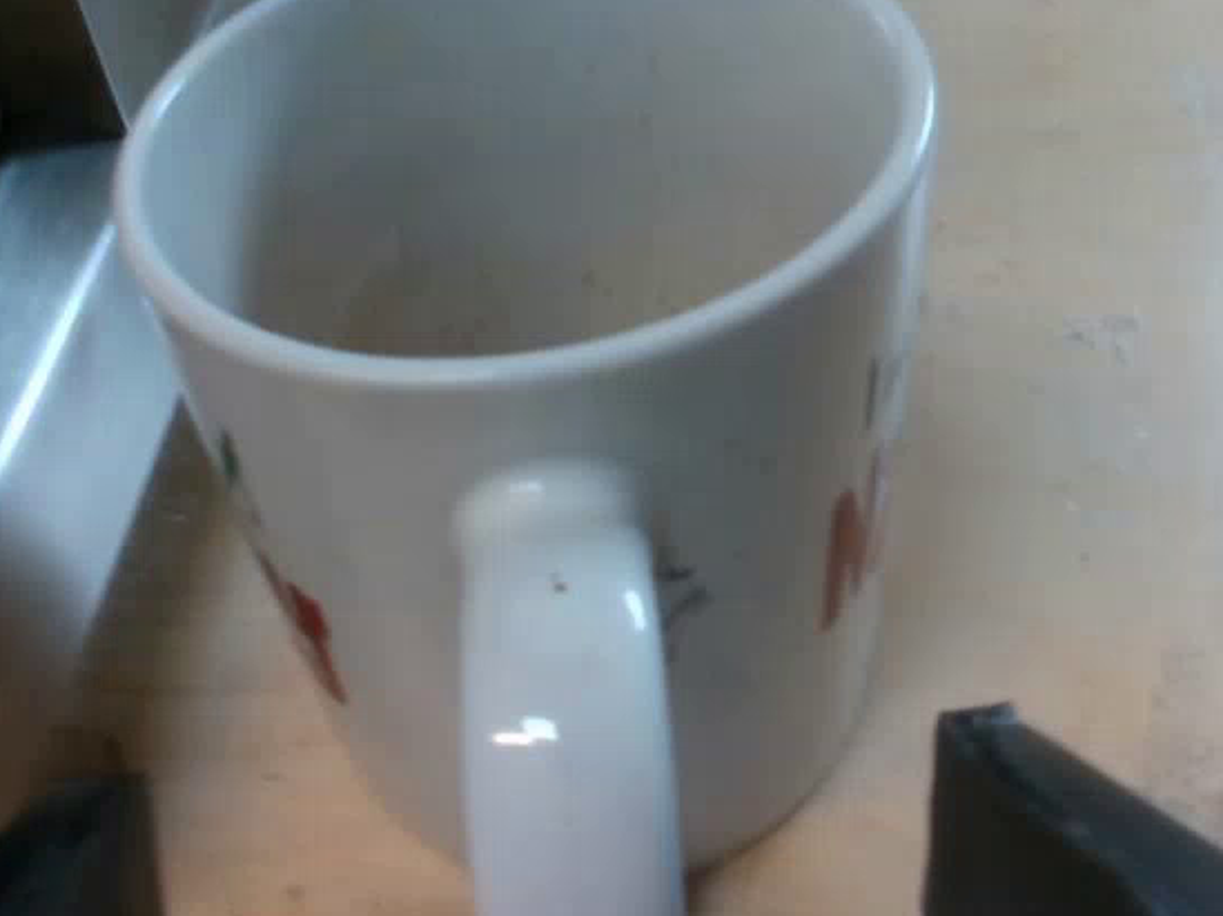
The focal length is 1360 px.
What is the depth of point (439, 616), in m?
0.135
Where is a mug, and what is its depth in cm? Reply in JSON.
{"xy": [526, 270], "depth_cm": 19.0}
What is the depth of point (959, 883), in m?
0.108
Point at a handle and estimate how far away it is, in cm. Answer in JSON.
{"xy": [566, 745], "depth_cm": 10.4}
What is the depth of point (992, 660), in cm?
19.9
